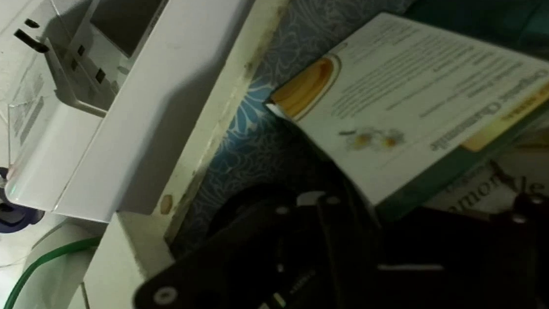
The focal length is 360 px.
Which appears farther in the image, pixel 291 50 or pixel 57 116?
pixel 57 116

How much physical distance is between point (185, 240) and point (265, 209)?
0.10 metres

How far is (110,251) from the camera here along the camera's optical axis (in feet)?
0.62

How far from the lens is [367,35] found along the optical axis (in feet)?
0.64

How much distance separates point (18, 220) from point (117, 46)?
293 millimetres

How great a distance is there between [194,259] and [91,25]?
0.38m

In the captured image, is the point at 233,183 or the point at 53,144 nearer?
the point at 233,183

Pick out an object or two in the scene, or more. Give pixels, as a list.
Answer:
- white box (413,108)

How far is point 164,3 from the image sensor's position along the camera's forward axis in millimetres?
248

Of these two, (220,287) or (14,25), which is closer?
(220,287)

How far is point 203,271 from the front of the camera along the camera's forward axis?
9.2 centimetres

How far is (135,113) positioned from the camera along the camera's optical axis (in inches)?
10.15

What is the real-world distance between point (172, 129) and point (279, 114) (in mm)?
123

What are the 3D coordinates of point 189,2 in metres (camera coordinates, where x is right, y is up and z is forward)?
(-0.058, 0.104, 0.245)

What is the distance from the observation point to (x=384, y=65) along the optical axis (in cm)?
17.0

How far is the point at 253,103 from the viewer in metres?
0.19

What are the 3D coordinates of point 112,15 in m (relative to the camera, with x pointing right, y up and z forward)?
(-0.189, 0.162, 0.421)

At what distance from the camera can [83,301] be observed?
19.4 cm
